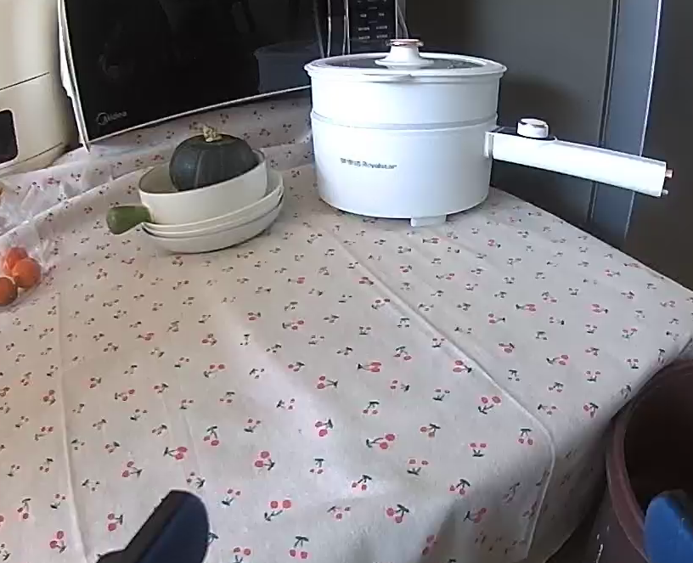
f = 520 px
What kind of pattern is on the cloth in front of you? Small red cherries with green leaves
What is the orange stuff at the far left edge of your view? It's some small round orange fruit in a clear plastic bag.
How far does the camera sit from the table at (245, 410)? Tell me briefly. About 0.361 metres from the camera.
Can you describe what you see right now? I see a cloth-covered table holding a white electric pot with a long handle, a dark green squash in a stack of dishes, bagged orange fruit and a black microwave at the back.
